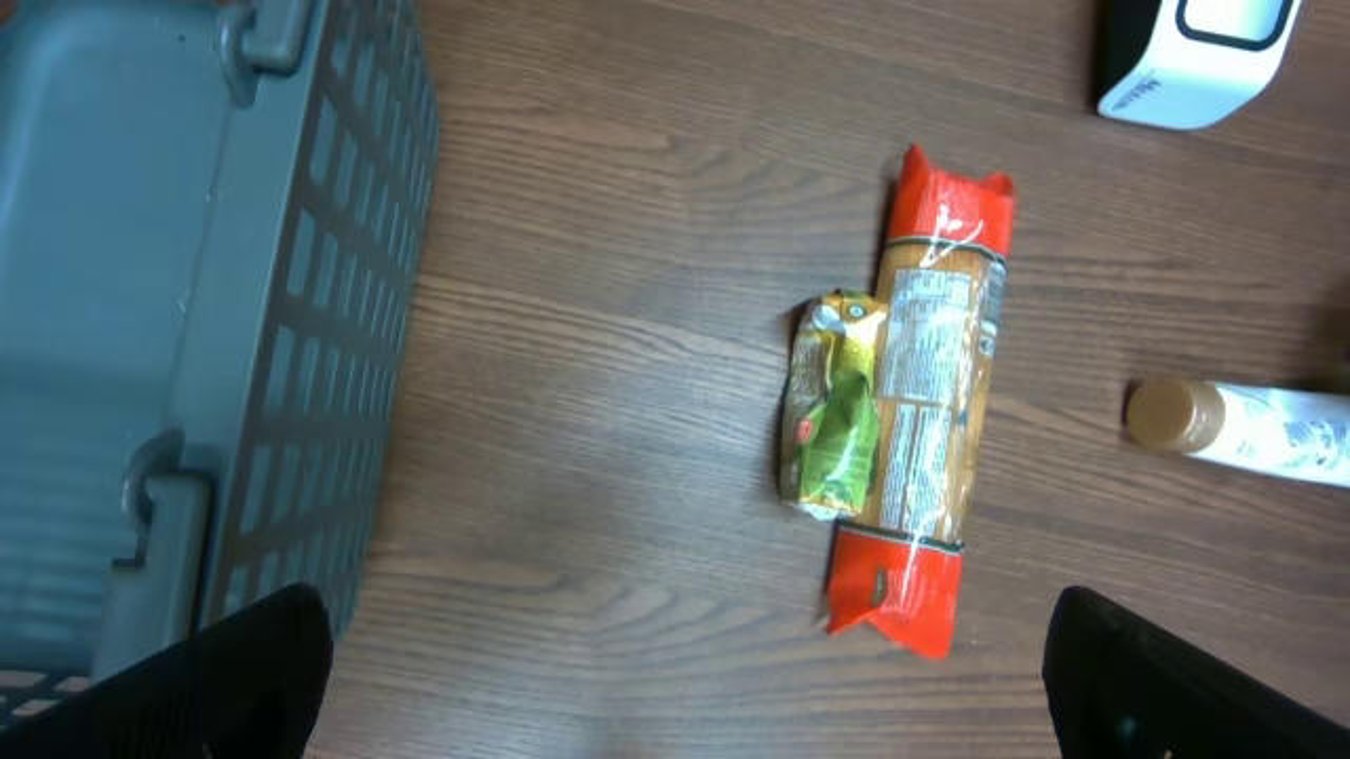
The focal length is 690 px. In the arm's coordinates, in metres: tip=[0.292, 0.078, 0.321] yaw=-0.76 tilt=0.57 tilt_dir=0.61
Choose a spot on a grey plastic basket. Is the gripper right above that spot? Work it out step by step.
Grey plastic basket: at (138, 315)
Going straight down, the gripper lands at: (609, 490)
Gap right in the picture ≈ -0.278 m
Gap up in the picture ≈ 0.100 m
Picture right, in the arm's axes = (cos(yaw), sin(yaw)) = (cos(-0.76), sin(-0.76)) = (0.725, -0.689)
Picture up, in the arm's axes = (-sin(yaw), cos(yaw)) = (0.689, 0.725)
Move = gap right × picture right + gap up × picture up = -0.278 × (0.725, -0.689) + 0.100 × (0.689, 0.725) = (-0.133, 0.264) m
Target = tip + move = (0.292, 0.078) + (-0.133, 0.264) = (0.159, 0.342) m
Length of the move = √((-0.133)² + 0.264²) = 0.296 m
Lined up (within 0.02 m)? 0.296 ≥ 0.02, so no
